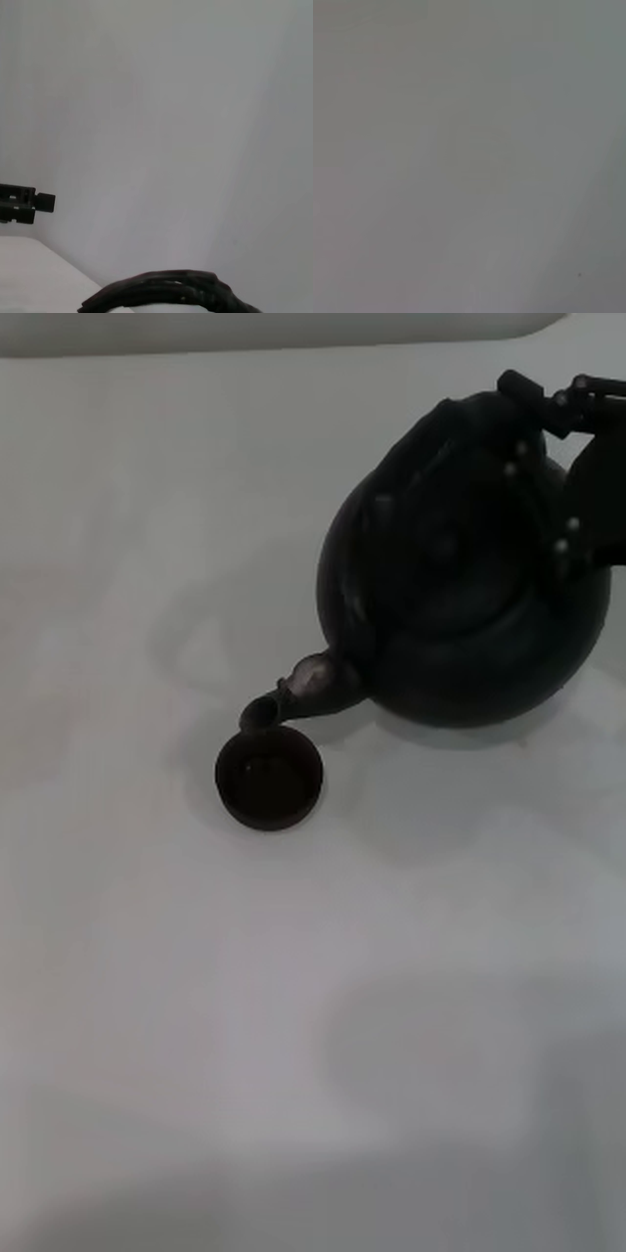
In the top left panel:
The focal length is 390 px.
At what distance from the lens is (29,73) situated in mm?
723

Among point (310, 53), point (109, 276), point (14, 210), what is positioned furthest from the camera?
point (109, 276)

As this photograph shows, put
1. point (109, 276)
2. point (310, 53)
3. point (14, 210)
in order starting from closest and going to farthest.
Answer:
point (14, 210) → point (310, 53) → point (109, 276)

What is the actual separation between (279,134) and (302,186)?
59 millimetres

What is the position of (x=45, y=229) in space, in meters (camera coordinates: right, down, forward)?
(-0.178, 0.118, 0.653)

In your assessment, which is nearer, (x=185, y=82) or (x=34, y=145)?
(x=185, y=82)

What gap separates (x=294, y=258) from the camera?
39.7cm

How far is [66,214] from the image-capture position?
24.51 inches

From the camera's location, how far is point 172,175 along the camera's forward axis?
0.50 m

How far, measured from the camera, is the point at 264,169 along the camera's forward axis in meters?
0.42

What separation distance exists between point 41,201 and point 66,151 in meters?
0.47

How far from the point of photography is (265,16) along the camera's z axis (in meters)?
0.43

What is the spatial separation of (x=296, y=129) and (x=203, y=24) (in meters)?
0.18

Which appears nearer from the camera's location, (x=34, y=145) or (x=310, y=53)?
(x=310, y=53)

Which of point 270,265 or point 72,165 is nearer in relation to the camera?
point 270,265

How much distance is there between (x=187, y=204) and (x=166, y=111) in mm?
125

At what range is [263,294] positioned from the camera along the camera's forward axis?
414mm

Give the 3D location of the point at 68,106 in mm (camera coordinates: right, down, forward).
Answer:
(-139, -80, 640)

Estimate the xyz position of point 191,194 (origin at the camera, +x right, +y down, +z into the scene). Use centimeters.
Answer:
(4.3, 4.7, 48.1)

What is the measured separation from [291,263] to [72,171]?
35.8 cm

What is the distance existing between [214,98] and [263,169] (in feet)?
0.35

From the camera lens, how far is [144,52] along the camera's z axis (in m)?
0.54

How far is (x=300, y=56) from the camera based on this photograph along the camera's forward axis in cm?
40.6
